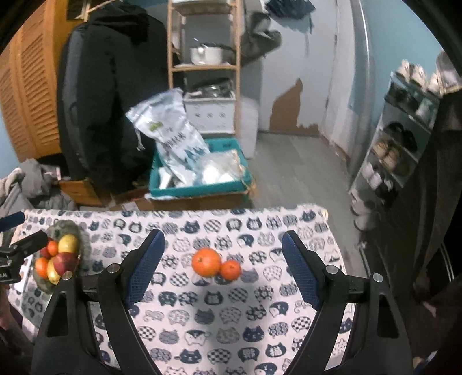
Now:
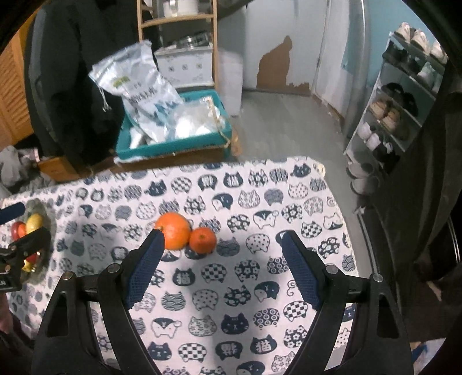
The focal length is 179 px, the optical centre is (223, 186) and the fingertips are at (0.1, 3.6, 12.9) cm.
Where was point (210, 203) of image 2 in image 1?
[236, 241]
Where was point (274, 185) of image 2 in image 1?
[286, 228]
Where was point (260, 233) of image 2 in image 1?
[274, 265]
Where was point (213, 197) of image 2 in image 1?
[238, 237]
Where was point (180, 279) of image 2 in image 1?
[210, 300]
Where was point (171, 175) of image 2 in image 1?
[204, 217]
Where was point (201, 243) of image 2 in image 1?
[230, 272]
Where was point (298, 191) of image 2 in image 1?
[305, 232]
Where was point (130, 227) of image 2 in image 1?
[167, 257]
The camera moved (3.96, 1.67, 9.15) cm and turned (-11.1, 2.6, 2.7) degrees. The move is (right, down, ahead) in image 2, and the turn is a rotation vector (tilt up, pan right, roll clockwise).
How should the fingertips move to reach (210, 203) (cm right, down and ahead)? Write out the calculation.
In image 1: (236, 241)
Lens distortion: small
With the camera's turn undone = (236, 241) rotated by (11.1, -2.6, -2.7) degrees = (229, 204)
Parallax in x = 229 − 210 = 19 px
Pixels from centre = 229 − 223 = 6 px
Depth = (focal length × move right − pixels from centre × move ahead) ÷ parallax = (179 × 3.96 − 6 × 9.15) ÷ 19 = (708.84 − 54.9) ÷ 19 = 653.94 ÷ 19 = 34.4 cm
Right of the camera = (x − centre x) × depth ÷ focal length = (210 − 223) × 34.4 ÷ 179 = -2.5 cm
Down from the camera = (y − centre y) × depth ÷ focal length = (203 − 186) × 34.4 ÷ 179 = 3.3 cm
From the fingertips = (right, down, depth) − fingertips = (-2.5, 3.3, 34.4) − (0.1, 3.6, 12.9) = (-2.6, -0.3, 21.5) cm
Between the fingers? no
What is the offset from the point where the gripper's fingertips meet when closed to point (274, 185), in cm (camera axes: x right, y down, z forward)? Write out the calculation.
In image 1: (286, 228)
Lens distortion: small
With the camera's turn undone = (286, 228) rotated by (11.1, -2.6, -2.7) degrees = (277, 190)
Parallax in y = 190 − 185 = 5 px, too small to triangulate
Depth ≈ 35.5 cm
Right of the camera ≈ 10.5 cm
Down from the camera ≈ -0.3 cm
From the fingertips = (right, down, depth) − fingertips = (10.5, -0.3, 35.5) − (0.1, 3.6, 12.9) = (10.4, -3.9, 22.6) cm
Between the fingers? no
